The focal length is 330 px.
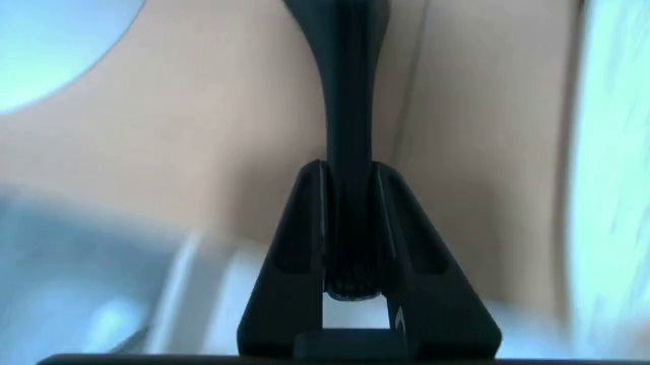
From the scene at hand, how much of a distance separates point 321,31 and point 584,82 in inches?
5.17

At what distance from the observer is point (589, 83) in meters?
0.158

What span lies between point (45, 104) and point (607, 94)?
27.3 cm

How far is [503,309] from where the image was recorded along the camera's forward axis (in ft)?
0.500

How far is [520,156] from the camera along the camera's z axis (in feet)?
0.524

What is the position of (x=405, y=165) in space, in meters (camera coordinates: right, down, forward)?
(0.040, -0.008, 0.163)

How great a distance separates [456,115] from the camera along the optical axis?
6.46 inches

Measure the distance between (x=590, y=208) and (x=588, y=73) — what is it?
2.59 inches

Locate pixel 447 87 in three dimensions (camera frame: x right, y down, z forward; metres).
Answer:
(0.061, -0.047, 0.164)

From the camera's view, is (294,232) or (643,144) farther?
(643,144)

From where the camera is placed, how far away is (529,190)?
157 mm

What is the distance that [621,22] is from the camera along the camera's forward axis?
0.159 m

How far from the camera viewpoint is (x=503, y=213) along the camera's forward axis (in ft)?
0.515

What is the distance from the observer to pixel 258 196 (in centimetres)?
15.8

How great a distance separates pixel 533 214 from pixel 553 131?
0.137 feet

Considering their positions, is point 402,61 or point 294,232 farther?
point 402,61

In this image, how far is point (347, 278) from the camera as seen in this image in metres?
0.110

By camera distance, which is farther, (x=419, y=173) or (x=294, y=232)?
(x=419, y=173)

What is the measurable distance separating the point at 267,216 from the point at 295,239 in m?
0.068

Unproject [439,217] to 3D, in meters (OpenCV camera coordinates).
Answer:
(0.055, 0.017, 0.159)

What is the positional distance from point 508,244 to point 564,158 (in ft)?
0.160
